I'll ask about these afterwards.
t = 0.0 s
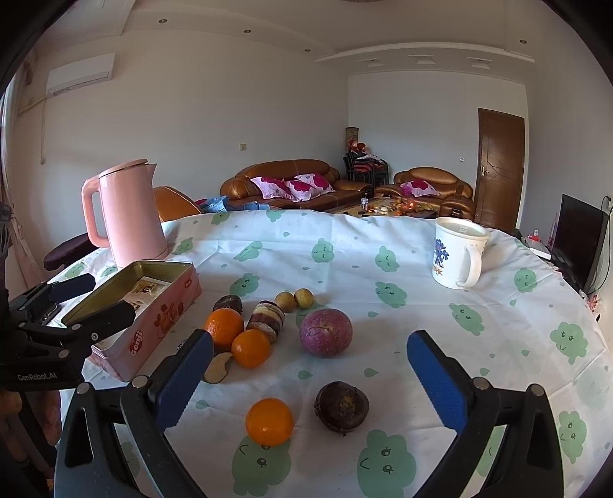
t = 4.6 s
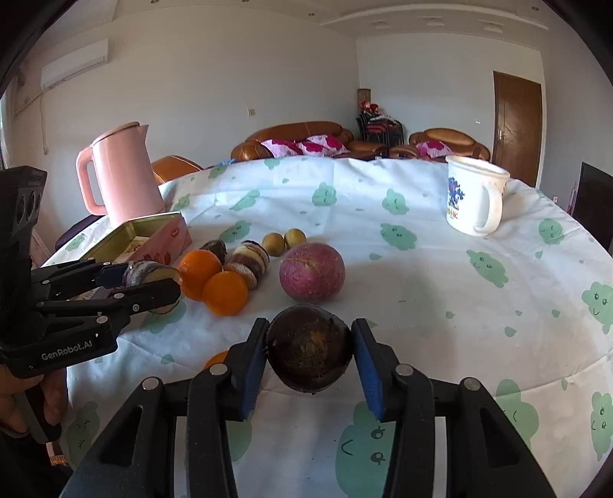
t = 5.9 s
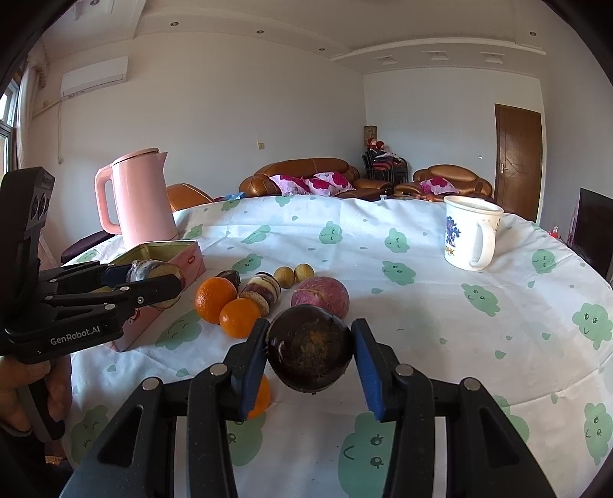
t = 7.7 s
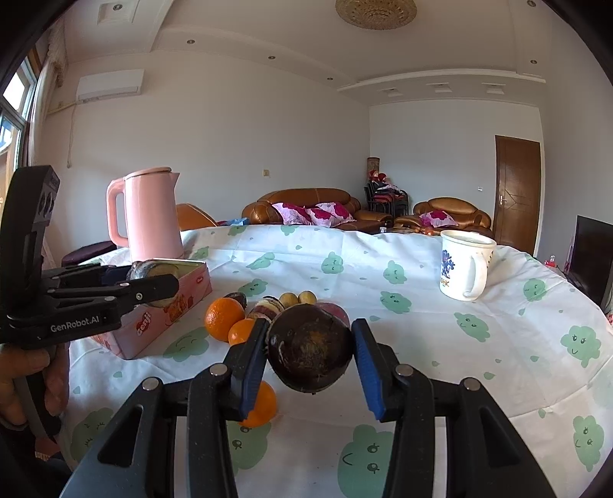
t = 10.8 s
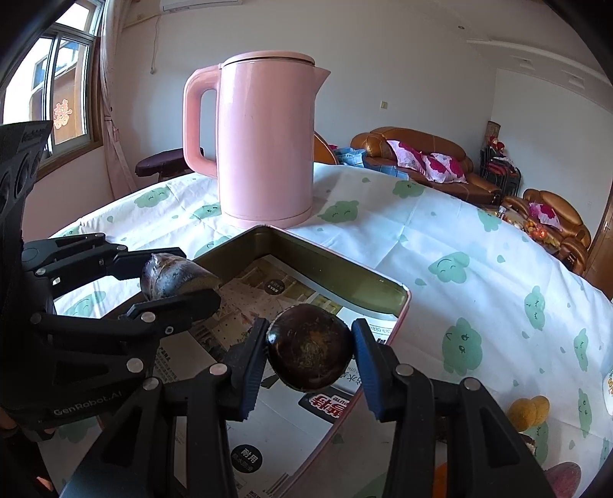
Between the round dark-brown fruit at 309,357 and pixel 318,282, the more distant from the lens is pixel 318,282.
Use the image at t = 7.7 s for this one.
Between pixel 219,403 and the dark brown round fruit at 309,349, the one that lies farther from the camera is the dark brown round fruit at 309,349.
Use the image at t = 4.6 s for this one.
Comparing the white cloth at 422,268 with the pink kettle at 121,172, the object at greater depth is the pink kettle.
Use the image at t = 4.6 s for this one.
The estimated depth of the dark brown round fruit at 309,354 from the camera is 3.8 inches.
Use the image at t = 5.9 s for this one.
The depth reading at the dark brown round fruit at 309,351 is 3.8 inches.
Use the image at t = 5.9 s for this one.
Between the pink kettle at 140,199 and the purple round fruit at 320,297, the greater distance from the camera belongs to the pink kettle.
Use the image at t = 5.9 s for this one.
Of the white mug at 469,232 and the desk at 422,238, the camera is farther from the desk.
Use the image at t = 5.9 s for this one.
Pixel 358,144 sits 160.9 inches from the camera.
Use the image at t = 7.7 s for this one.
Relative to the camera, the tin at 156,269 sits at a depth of 6.1 inches.
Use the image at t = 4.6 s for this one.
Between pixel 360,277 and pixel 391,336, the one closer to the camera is pixel 391,336.
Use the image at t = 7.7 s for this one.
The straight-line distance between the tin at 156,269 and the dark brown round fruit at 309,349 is 5.3 inches.
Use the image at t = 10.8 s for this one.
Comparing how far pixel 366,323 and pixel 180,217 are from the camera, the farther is pixel 180,217.
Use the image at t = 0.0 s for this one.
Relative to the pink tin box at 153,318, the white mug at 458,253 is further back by 2.9 inches.
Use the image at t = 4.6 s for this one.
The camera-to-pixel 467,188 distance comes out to 9.4 inches.
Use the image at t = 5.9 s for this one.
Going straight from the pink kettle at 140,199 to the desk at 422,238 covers 22.2 inches.
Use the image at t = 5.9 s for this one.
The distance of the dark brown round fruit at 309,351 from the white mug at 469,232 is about 11.4 inches.
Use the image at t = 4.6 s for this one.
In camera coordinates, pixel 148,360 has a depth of 5.9 inches.
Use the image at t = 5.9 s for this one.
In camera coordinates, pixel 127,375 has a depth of 6.0 inches.
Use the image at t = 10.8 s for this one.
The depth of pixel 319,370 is 3.7 inches.
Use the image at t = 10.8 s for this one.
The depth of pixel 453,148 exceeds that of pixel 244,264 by 92.5 inches.
